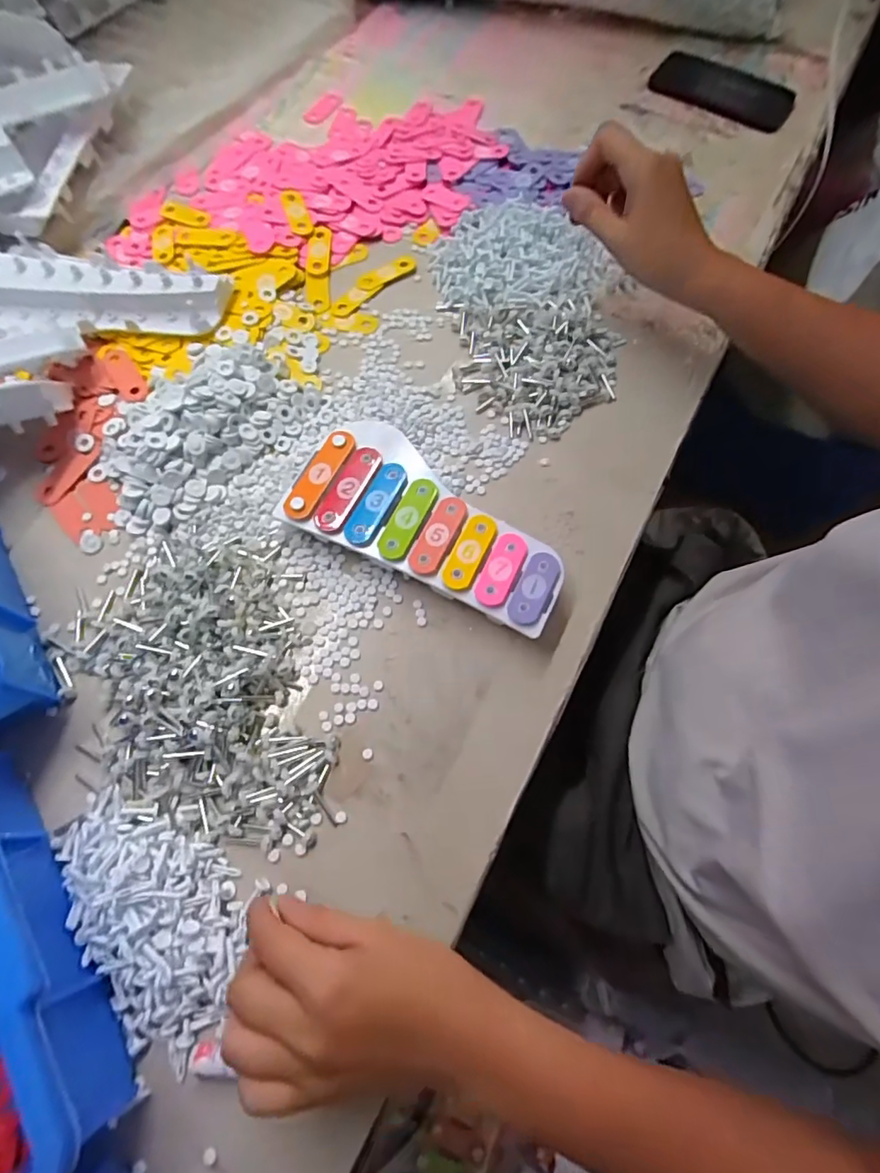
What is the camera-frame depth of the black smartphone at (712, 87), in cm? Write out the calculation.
Opposite edges: (657, 67), (789, 116)
Real span across the view ≈ 17.1 cm
Span in pixels = √((789 − 657)² + (116 − 67)²) = 141 px
Focal length ≈ 560 px
Distance from the camera = focal length × real span ÷ span in pixels = 560 × 17.1 ÷ 141 = 67.9 cm
